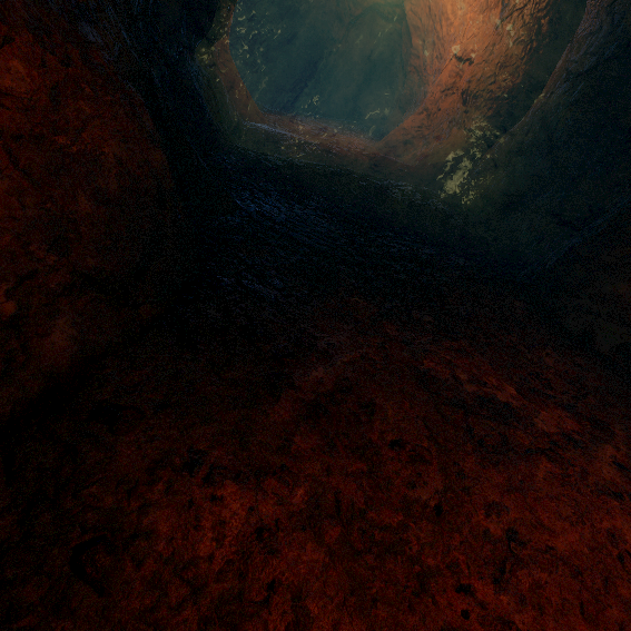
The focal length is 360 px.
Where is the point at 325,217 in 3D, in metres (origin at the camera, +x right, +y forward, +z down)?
(0.12, 4.08, -1.14)

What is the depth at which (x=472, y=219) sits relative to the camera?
5210mm

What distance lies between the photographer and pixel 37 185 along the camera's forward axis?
1289 millimetres

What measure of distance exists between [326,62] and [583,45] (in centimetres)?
1004

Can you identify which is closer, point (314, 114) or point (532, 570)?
point (532, 570)

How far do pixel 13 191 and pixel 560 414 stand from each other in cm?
292

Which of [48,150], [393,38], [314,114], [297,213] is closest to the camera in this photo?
[48,150]

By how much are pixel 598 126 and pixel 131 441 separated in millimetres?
5972

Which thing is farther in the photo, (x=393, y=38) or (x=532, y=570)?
(x=393, y=38)

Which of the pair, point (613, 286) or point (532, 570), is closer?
point (532, 570)

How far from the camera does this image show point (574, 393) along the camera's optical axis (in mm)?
2477

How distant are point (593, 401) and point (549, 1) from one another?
6.67 metres

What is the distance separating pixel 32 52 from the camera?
4.14 ft

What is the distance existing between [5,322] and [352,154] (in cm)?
698

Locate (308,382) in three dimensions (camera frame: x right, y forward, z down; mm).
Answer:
(-33, 1828, 335)

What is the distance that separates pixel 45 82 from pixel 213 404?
4.67 ft

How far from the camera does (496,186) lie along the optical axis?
5440 millimetres

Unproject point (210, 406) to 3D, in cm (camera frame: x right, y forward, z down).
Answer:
(-44, 153, 38)

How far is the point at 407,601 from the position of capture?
1.23 m

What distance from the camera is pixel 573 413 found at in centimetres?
229

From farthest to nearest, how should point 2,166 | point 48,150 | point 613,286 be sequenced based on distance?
point 613,286
point 48,150
point 2,166

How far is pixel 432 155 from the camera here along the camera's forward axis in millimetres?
7299

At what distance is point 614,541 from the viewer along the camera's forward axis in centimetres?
155
